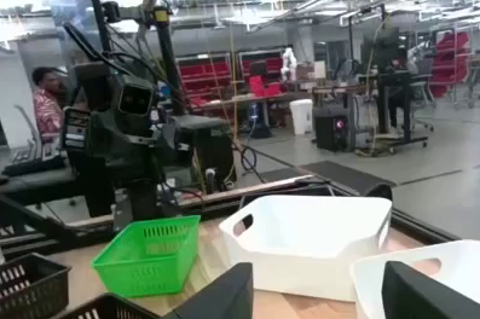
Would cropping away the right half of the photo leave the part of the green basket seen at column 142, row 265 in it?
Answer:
Yes.
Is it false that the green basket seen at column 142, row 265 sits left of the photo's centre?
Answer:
No.
